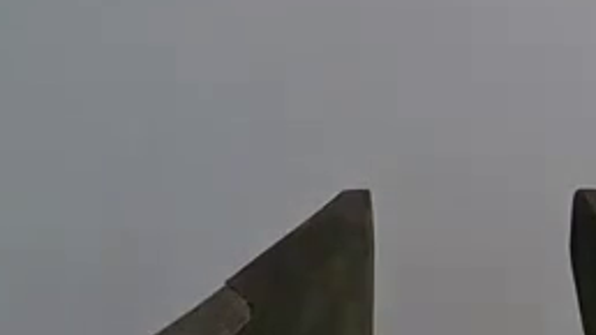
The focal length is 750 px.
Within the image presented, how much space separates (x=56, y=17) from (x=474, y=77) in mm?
139

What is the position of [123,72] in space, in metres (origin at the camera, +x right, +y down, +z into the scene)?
(-0.054, -0.030, 0.244)

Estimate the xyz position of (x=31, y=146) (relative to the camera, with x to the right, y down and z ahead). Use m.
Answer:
(-0.078, -0.007, 0.236)

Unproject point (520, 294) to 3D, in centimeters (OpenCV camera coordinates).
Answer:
(7.4, 4.2, 24.5)

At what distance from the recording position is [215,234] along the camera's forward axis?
0.237 meters

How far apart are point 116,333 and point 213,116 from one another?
7.0cm

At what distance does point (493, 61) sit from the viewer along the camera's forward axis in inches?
10.27

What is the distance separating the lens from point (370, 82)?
253 millimetres

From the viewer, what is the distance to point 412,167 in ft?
0.818

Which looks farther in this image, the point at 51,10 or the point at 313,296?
the point at 51,10

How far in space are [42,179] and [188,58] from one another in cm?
5.6

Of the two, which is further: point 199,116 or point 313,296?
point 199,116

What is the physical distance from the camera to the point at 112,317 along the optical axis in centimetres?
22.9

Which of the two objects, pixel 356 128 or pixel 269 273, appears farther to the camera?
pixel 356 128

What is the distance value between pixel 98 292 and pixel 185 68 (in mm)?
73

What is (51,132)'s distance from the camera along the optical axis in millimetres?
237

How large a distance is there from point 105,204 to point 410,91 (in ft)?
0.341

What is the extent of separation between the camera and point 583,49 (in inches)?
10.49

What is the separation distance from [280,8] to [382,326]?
0.361 feet

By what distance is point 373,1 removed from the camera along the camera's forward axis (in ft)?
0.852

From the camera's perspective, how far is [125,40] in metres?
0.246
